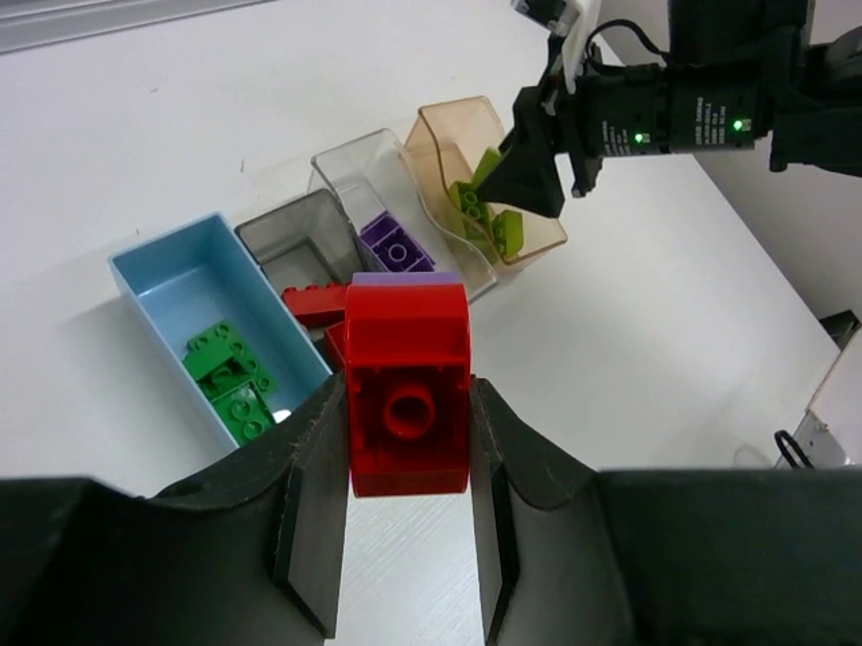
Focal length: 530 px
1. How wide is the red studded plastic brick at 408,330 where the fingers would close on it?
Somewhere near 3.1 cm.
2. Please tell me whether the red lego at 315,306 or the red studded plastic brick at 408,330 is farther from the camera.
Looks like the red lego.
3. Distance, the red studded plastic brick at 408,330 to the red lego at 315,306?
Close to 26.9 cm.
4. Estimate how far from the lens the opaque blue rectangular bin at 190,279 is.
Estimated at 39.1 cm.
5. Give me a length estimate for the red studded plastic brick at 408,330.
I'd put the red studded plastic brick at 408,330 at 5.8 cm.
